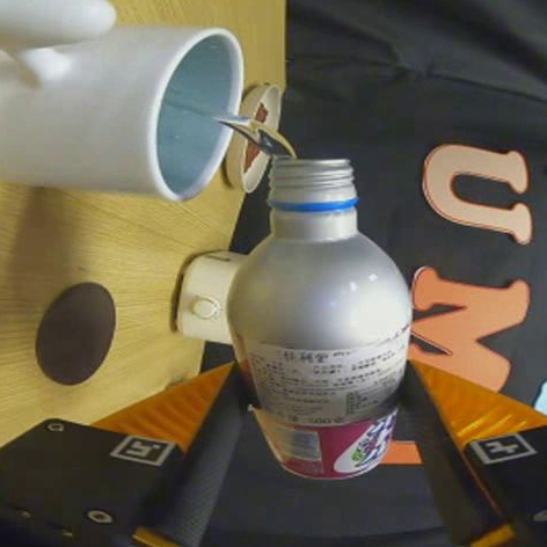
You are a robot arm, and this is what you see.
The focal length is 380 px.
depth of the white cup at (79, 101): 10 cm
required jaw opening for the bottle at (316, 298): 6 cm
direct distance the bottle at (316, 298)–the dark round coaster at (74, 336): 23 cm
which nearer the bottle at (316, 298) or the dark round coaster at (74, 336): The bottle
